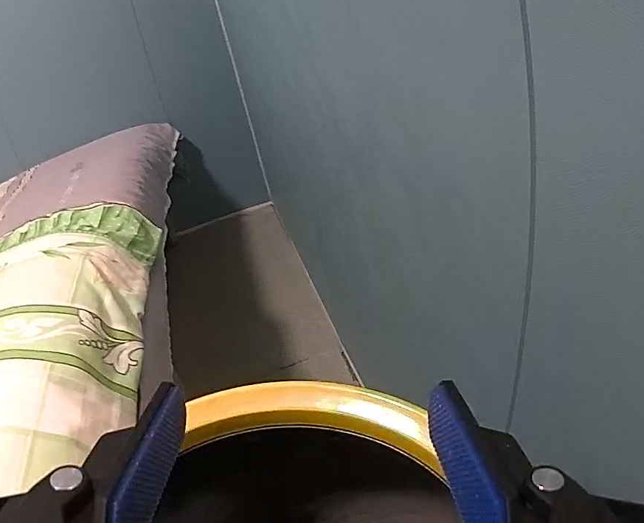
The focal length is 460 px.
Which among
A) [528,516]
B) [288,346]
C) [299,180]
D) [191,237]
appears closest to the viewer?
[528,516]

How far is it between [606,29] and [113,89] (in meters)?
1.601

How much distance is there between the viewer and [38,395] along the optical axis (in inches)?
13.70

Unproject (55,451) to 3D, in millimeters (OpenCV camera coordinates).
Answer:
(-220, 157, 305)

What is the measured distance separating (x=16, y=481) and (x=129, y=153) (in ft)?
3.371

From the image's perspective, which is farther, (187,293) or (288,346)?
(187,293)

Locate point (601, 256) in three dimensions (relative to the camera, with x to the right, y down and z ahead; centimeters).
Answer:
(11.8, -0.3, 16.5)

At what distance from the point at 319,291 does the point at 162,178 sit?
0.523 m

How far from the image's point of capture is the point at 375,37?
0.311 metres

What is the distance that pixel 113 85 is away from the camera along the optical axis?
137.9 cm

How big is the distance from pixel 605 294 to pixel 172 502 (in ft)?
0.908

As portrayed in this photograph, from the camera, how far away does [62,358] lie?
39.9 cm

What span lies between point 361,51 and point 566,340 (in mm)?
275

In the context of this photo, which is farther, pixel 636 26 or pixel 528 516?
pixel 636 26

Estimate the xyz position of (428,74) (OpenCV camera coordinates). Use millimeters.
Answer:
(66, -116, 260)

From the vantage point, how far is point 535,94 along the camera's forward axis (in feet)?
0.567

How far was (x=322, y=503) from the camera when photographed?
0.269 metres

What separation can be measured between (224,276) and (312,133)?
0.852 meters

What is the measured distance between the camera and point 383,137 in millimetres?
380

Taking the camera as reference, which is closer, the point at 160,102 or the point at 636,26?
the point at 636,26

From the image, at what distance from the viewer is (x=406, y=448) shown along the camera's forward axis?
0.229 m

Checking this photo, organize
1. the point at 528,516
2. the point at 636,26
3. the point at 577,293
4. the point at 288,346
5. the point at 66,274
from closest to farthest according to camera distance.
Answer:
the point at 528,516, the point at 636,26, the point at 577,293, the point at 66,274, the point at 288,346

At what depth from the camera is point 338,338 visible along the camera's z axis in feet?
3.538
